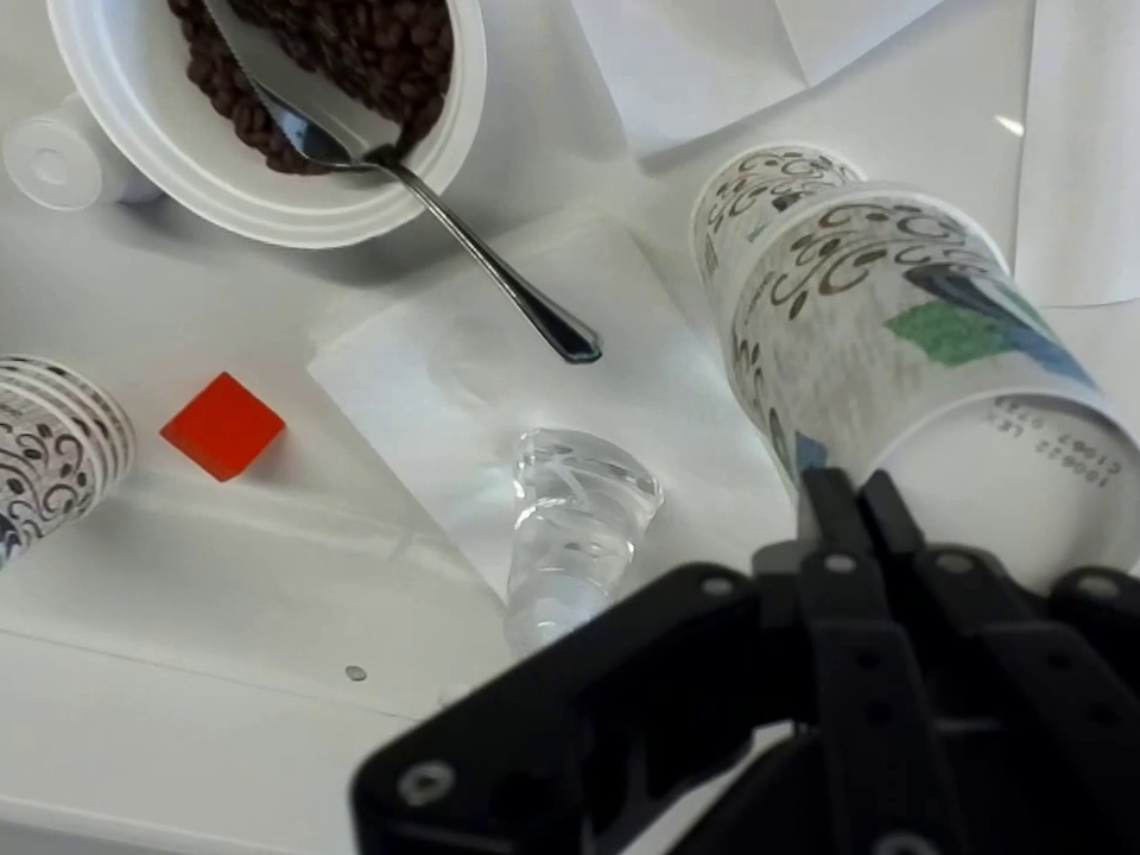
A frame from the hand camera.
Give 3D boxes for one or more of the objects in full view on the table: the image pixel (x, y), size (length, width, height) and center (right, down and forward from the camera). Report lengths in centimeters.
- red cube: [225, 428]; [4.0, 3.0, 3.5]; [-17.3, 0.1, 46.9] cm

